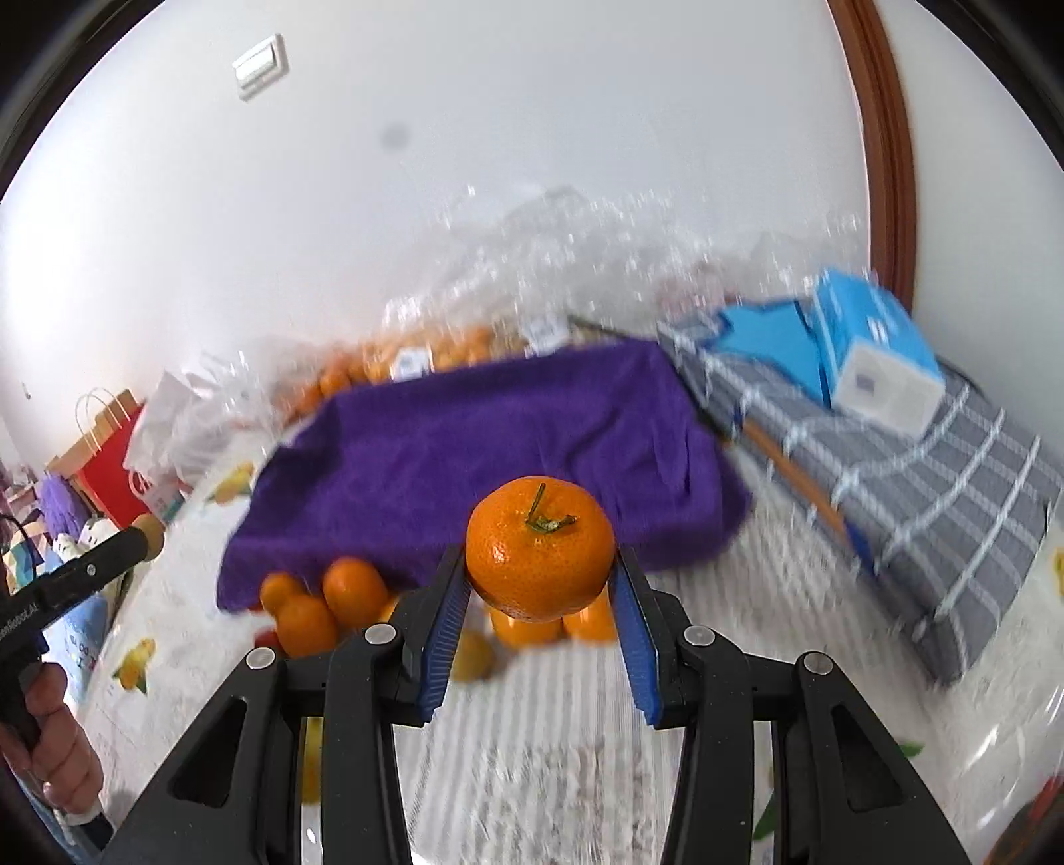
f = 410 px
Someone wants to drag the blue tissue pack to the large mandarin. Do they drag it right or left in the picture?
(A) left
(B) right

A

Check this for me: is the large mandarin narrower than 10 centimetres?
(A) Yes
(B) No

A

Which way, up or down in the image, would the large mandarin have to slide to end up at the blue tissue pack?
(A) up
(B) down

A

